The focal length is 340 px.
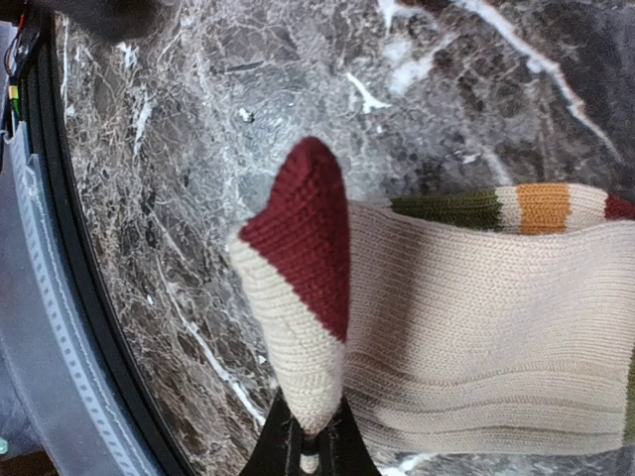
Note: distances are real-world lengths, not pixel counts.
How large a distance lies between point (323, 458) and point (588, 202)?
94 millimetres

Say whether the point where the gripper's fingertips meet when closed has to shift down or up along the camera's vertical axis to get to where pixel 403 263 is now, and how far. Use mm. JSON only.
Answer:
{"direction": "up", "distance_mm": 45}

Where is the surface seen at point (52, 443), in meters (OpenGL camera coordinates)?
(-0.399, -0.321, -0.356)

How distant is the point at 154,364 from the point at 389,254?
0.491ft

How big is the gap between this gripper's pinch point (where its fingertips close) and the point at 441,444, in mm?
49

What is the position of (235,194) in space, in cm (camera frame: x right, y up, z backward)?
(-2.8, 1.6, -12.6)

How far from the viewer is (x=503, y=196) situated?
0.271 ft

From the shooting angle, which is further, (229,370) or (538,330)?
(229,370)

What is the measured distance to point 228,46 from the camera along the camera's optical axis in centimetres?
11.9

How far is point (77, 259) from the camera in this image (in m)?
0.195

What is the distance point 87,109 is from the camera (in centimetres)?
17.1

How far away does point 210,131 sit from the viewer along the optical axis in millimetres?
128

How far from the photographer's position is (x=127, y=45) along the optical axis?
0.487 feet

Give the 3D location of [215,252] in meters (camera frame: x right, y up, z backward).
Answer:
(-0.038, -0.006, -0.135)

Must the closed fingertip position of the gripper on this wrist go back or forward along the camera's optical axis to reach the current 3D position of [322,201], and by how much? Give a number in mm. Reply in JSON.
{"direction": "back", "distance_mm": 38}

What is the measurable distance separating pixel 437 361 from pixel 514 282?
3.2 centimetres

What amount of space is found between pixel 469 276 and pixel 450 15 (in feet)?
0.256

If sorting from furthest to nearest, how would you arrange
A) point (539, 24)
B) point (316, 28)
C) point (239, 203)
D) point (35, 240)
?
point (35, 240) > point (239, 203) > point (316, 28) > point (539, 24)

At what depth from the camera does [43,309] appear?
0.240 metres

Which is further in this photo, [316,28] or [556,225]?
[316,28]

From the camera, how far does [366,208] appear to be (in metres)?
0.095

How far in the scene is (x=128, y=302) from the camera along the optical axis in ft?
0.561

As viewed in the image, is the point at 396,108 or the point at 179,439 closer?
the point at 396,108

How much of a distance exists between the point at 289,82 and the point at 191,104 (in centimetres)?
4.8

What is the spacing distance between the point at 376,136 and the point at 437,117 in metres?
0.020

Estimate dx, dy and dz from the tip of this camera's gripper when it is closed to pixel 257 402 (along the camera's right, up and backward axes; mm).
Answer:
(-23, -21, -44)

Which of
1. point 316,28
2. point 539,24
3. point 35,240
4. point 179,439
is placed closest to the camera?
point 539,24
